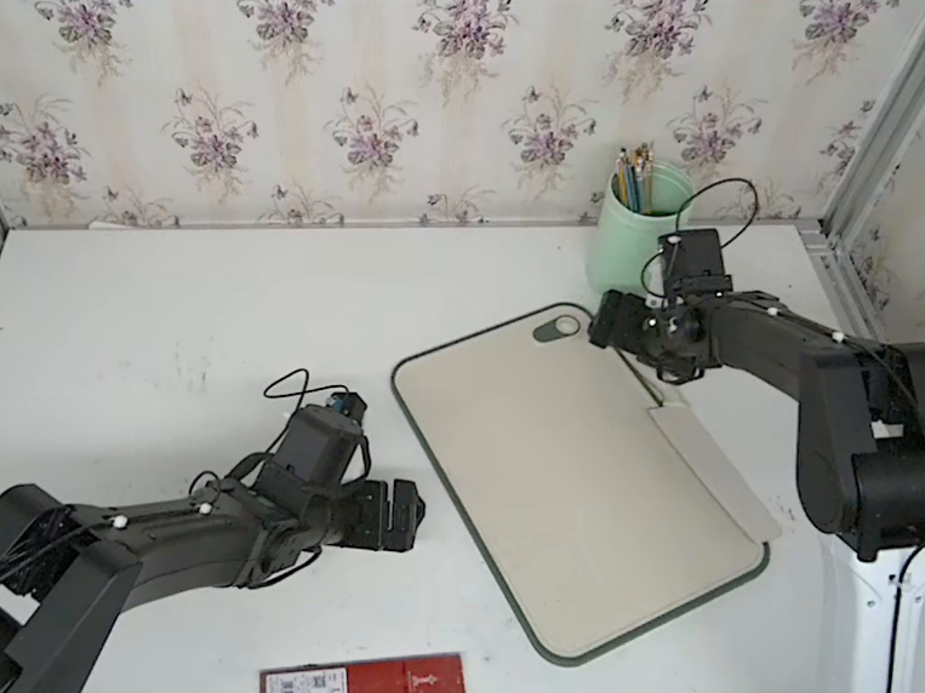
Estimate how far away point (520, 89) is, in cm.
112.9
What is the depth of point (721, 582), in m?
0.897
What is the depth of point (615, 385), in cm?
106.5
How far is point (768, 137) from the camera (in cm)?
117.7
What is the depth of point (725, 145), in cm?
119.3
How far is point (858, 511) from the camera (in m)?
0.585
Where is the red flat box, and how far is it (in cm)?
(340, 688), 82.3 cm
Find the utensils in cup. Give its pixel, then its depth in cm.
(634, 169), 104.9 cm
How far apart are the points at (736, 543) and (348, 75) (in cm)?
70.2
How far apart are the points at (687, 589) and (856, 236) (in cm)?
63.4
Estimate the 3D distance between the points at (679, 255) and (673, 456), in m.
0.240
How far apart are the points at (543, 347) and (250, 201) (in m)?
0.453
